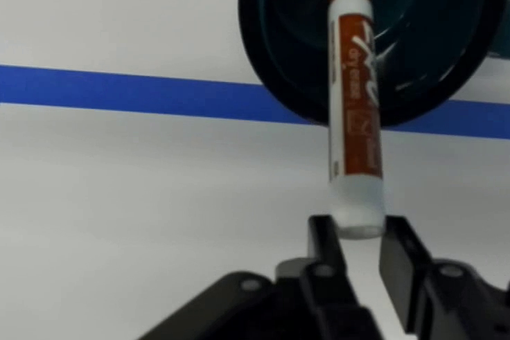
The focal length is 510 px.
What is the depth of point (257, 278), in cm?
12.3
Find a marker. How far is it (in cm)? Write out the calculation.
Location: (354, 113)
Edges: (330, 92), (377, 89)
Apparent span = sqrt((377 - 330)^2 + (92 - 89)^2) = 47 px
Physical span: about 1.7 cm
Distance = focal length * physical span / apparent span = 510 * 1.7 / 47 = 18.4 cm
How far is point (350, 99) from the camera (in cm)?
18.6
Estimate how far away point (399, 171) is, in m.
0.338
